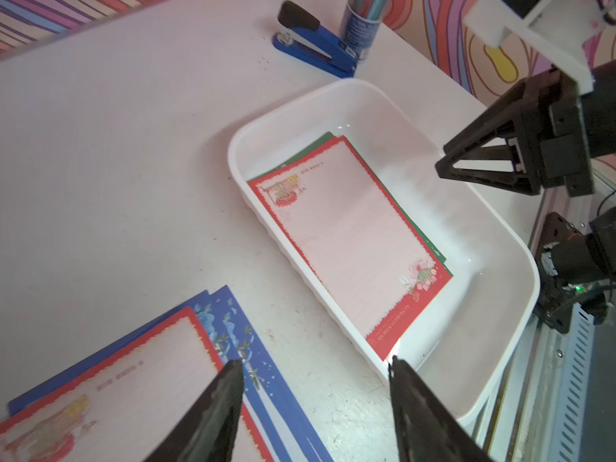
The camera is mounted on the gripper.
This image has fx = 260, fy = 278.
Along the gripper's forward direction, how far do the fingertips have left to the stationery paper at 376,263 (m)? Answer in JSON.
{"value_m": 0.220}
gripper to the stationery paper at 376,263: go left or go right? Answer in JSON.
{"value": "right"}
